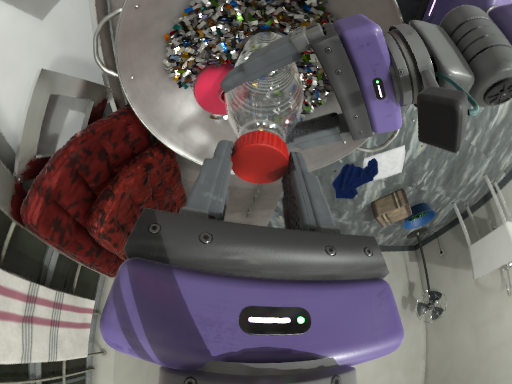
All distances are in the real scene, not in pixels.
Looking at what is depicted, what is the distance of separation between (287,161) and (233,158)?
0.038 m

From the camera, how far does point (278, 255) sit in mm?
61

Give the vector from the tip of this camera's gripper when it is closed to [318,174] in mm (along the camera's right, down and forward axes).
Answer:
(406, -91, 1107)

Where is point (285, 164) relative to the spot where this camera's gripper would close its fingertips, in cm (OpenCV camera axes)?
(1.9, 0.4, -1.2)

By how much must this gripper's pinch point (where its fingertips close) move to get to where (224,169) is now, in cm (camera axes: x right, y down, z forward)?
(-2.0, 1.1, -4.1)

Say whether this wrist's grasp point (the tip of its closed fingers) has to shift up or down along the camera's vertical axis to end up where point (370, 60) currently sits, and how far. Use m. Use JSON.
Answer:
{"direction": "up", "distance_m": 0.063}

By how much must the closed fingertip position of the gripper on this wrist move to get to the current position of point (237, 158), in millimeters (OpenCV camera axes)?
(-15, 0, -14)

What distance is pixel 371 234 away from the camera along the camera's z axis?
2.019 metres

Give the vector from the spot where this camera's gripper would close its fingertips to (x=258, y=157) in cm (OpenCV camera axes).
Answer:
(0.0, 0.0, -1.6)

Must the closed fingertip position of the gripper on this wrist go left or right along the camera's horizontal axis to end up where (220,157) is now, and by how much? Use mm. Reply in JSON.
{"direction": "left", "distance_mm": 24}

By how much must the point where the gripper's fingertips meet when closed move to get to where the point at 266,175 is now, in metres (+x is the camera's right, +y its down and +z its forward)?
(0.006, 0.011, -0.001)

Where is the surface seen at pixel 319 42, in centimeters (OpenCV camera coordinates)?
(4.0, -9.5, 9.7)

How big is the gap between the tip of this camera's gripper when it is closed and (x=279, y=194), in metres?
0.599

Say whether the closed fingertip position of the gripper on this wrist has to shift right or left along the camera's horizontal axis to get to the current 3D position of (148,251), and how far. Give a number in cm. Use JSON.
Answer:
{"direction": "left", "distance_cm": 3.5}

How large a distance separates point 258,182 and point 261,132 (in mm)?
42

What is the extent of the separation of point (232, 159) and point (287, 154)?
1.55 inches

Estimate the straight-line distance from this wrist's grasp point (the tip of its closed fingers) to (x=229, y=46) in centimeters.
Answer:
28.0

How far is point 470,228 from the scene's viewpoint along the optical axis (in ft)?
4.602

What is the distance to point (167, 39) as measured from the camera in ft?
0.854

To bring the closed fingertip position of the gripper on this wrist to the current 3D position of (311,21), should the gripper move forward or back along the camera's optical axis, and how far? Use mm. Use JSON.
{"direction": "forward", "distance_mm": 91}
